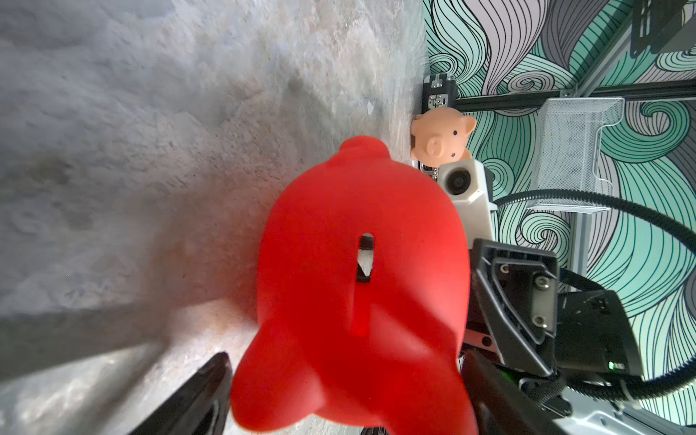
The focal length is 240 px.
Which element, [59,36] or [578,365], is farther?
[578,365]

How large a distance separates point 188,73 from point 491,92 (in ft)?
2.938

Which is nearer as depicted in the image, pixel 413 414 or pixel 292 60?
pixel 413 414

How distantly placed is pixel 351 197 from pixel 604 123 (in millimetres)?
877

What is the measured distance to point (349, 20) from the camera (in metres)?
0.203

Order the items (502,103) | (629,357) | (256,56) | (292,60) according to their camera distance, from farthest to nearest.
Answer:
1. (502,103)
2. (629,357)
3. (292,60)
4. (256,56)

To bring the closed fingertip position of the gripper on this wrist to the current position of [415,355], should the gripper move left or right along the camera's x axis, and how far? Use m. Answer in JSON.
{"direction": "right", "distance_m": 0.022}

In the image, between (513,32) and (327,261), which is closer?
(327,261)

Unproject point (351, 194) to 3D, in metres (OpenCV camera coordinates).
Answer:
(0.003, -0.009, 0.088)

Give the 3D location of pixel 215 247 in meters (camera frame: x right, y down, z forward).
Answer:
(-0.056, 0.010, 0.108)

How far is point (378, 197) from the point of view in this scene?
8.5 cm

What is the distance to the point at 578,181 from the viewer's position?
2.122 ft

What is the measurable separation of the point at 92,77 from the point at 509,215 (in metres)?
0.876

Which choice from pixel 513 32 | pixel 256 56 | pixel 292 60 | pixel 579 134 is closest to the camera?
pixel 256 56

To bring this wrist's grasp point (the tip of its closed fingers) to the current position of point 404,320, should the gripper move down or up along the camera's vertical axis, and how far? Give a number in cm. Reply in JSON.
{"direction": "up", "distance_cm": 2.2}

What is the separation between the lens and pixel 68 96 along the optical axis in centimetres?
6.4

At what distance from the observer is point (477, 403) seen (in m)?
0.081

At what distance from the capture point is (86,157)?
0.068 meters

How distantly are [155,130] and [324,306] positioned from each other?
0.080 meters

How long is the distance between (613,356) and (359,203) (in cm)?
22.3

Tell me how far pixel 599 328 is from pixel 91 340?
28.7 cm

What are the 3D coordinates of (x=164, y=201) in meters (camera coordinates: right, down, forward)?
(-0.064, -0.007, 0.088)

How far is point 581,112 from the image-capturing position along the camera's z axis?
0.627m

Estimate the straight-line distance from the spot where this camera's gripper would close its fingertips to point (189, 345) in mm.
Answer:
64

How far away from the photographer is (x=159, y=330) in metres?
0.090

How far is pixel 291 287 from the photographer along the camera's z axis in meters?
0.084

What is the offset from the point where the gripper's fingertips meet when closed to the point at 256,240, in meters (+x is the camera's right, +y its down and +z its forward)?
(-0.046, -0.041, 0.035)
